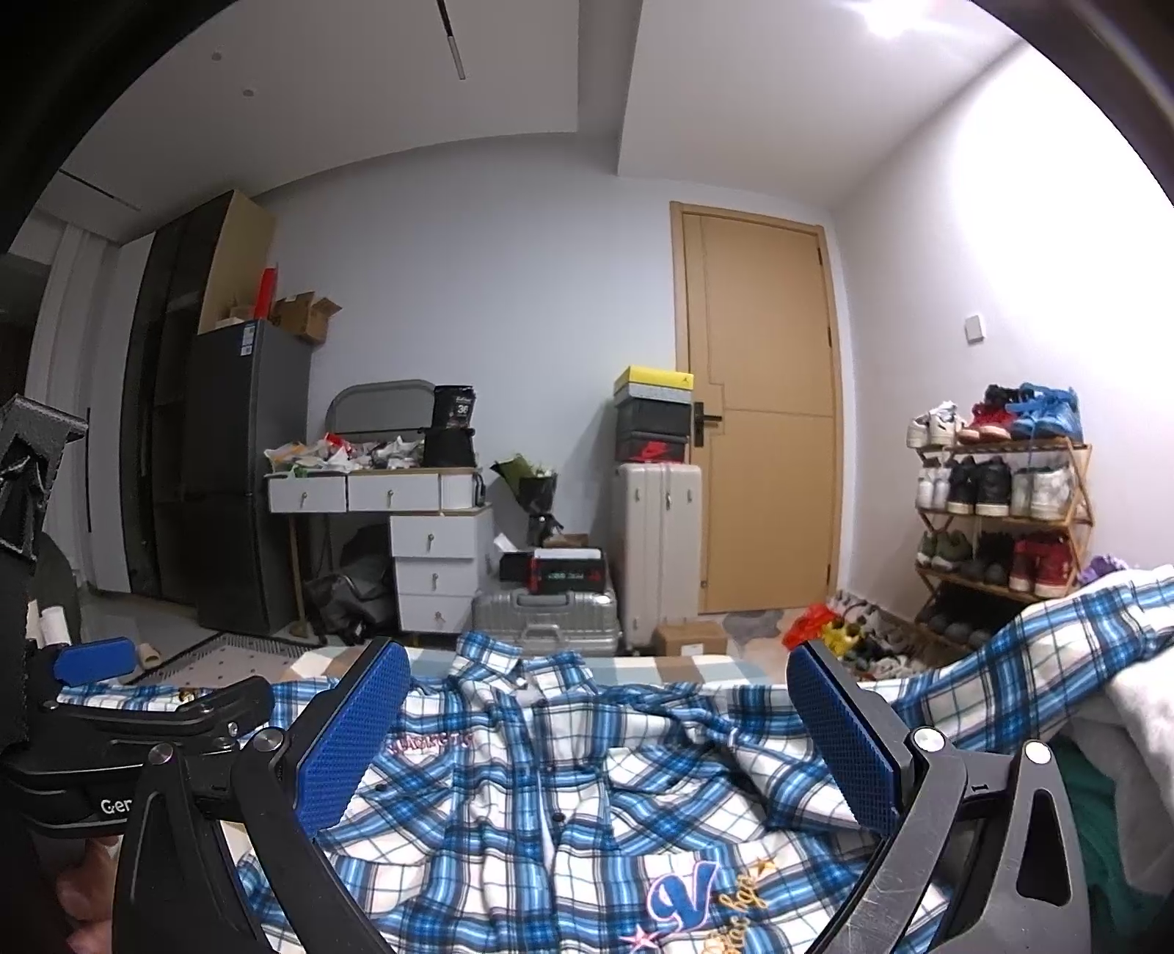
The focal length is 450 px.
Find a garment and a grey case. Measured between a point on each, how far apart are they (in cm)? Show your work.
Garment: at (670, 793), depth: about 34.9 cm
Grey case: at (569, 621), depth: about 134.5 cm
Offset across the image: about 17.2 cm
Depth offset = 134.5 - 34.9 = 99.6 cm
Distance = sqrt(offset across the image^2 + depth offset^2) = sqrt(17.2^2 + 99.6^2) = 101.1 cm
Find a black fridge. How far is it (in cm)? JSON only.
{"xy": [246, 372], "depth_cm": 138.8}
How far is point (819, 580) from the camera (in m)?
2.161
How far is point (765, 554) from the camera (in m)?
2.129
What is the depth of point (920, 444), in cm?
125.0
